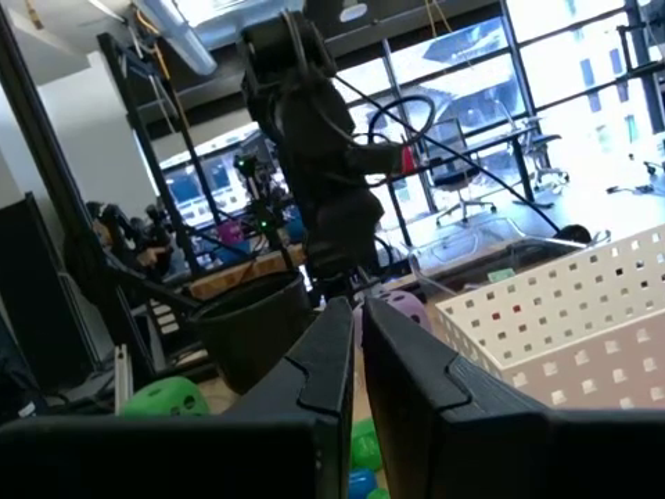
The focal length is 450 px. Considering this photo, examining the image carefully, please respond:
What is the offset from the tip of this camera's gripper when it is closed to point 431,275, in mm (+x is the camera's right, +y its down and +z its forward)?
(168, 27, 703)

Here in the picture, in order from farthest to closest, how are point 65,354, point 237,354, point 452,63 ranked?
point 452,63
point 65,354
point 237,354

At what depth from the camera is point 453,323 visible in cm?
37.2

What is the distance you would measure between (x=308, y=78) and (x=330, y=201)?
12.0cm

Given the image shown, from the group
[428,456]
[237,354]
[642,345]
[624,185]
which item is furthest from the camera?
[624,185]

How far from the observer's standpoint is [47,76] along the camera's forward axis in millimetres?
3351

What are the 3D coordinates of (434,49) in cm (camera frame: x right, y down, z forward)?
(92.7, -182.8, 412.9)

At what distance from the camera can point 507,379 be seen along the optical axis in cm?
27.8

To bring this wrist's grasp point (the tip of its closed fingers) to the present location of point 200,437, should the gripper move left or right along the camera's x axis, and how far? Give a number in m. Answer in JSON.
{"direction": "left", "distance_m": 0.019}

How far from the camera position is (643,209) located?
3.223m

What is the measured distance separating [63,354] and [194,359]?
9.564ft

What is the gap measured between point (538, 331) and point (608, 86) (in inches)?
181.08

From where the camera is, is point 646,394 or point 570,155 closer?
point 646,394

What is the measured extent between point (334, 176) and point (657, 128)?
15.617ft

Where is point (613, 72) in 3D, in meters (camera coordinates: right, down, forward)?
(2.554, -1.610, 4.131)

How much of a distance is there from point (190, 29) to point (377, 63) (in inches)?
64.75

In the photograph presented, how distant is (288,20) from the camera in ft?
1.395

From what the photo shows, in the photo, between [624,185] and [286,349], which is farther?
[624,185]

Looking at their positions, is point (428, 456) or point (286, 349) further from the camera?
point (286, 349)

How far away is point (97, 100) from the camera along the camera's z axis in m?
3.392

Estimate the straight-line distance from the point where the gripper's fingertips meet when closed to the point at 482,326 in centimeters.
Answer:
33.9

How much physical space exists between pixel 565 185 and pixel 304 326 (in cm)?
428.1

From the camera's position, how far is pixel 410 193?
4086 millimetres

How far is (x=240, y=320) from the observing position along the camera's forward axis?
58.5 centimetres

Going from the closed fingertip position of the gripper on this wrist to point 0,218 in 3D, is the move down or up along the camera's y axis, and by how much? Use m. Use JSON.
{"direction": "up", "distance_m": 0.233}

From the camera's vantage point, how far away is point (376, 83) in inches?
163.27

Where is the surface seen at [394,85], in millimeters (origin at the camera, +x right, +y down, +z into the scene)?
(565, -1510, 4165)
